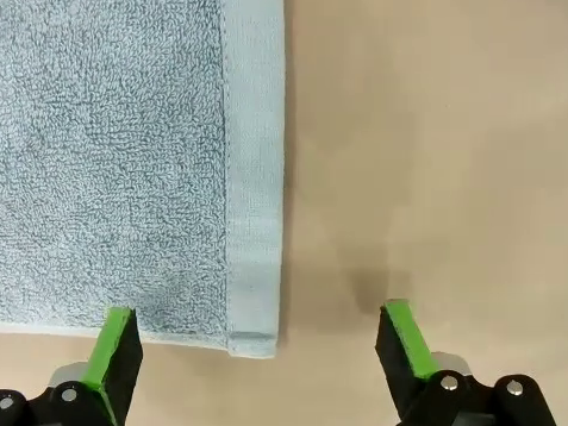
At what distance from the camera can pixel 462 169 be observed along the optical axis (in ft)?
0.44

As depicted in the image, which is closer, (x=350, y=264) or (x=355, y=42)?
(x=355, y=42)

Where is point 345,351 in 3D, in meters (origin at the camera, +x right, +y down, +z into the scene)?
(0.024, 0.054, 0.161)

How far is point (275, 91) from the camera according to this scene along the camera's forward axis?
12.4 centimetres

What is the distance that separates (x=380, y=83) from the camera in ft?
0.41

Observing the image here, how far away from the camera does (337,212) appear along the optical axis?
13.9 centimetres

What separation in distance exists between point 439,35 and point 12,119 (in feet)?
0.46

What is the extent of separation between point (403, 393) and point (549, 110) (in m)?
0.10

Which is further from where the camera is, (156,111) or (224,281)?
(224,281)

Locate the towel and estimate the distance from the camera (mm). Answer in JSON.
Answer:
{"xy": [57, 105], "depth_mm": 122}

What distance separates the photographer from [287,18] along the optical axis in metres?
0.12

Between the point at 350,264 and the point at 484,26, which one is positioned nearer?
the point at 484,26

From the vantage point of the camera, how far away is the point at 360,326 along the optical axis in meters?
0.16

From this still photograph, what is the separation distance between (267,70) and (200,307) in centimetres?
8.6

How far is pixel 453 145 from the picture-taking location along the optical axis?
131mm

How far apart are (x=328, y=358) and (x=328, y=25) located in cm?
12.0

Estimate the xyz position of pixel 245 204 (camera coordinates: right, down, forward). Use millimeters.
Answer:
(-12, -3, 137)

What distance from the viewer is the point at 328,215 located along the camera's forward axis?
5.49 inches
